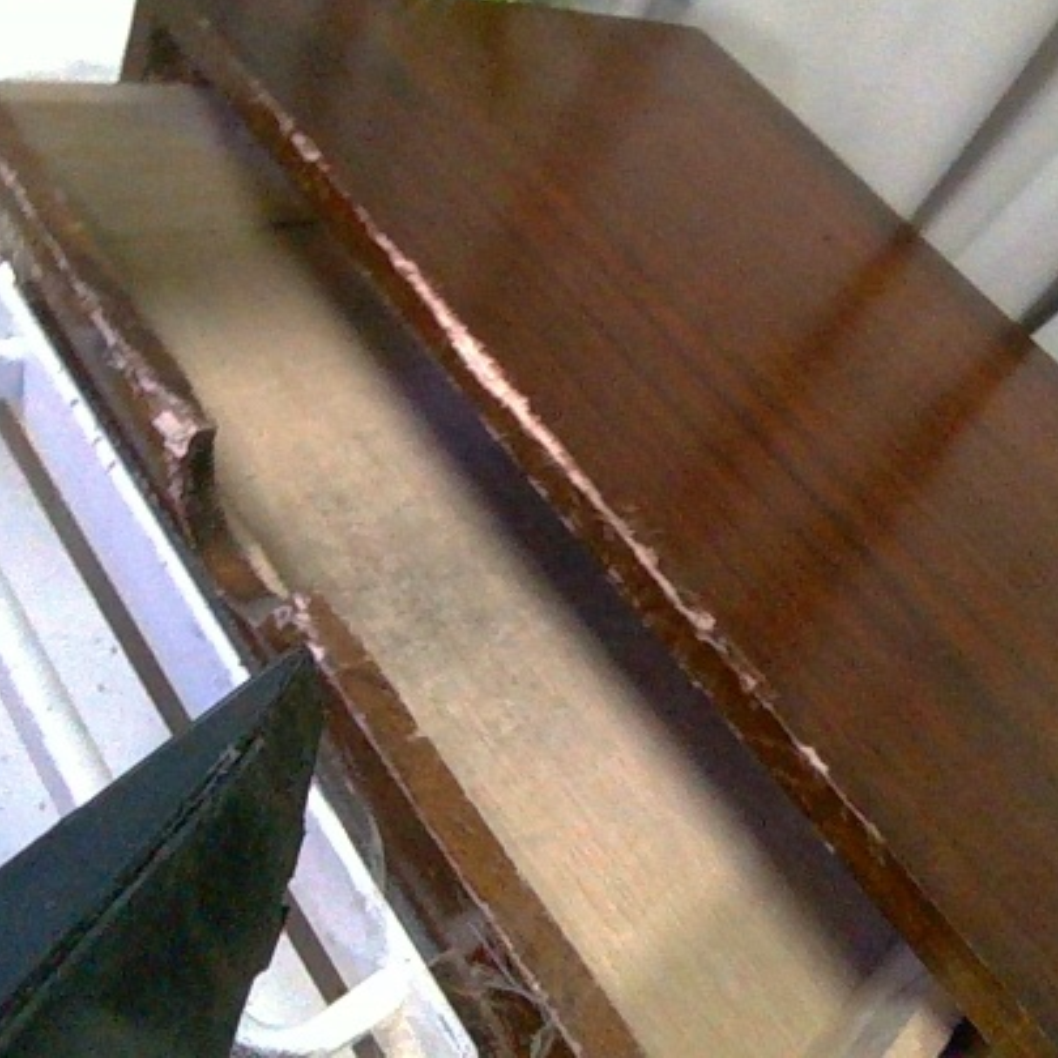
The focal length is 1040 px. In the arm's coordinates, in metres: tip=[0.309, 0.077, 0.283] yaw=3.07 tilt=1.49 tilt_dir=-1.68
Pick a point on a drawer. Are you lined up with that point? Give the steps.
Drawer: pixel (414, 591)
Spot straight below the gripper: (449, 1010)
Gap right in the picture: about -0.007 m
Gap up in the picture: about 0.145 m
Picture right, in the arm's axes = (cos(yaw), sin(yaw)) = (cos(3.07), sin(3.07)) = (-0.997, 0.072)
Picture up, in the arm's axes = (-sin(yaw), cos(yaw)) = (-0.072, -0.997)
Move = gap right * picture right + gap up * picture up = -0.007 * (-0.997, 0.072) + 0.145 * (-0.072, -0.997) = (-0.003, -0.145) m
Target = tip + move = (0.309, 0.077) + (-0.003, -0.145) = (0.306, -0.068) m
Distance to move = sqrt((-0.003)^2 + (-0.145)^2) = 0.145 m
Lined up (within 0.02 m)? 0.145 >= 0.02, so no
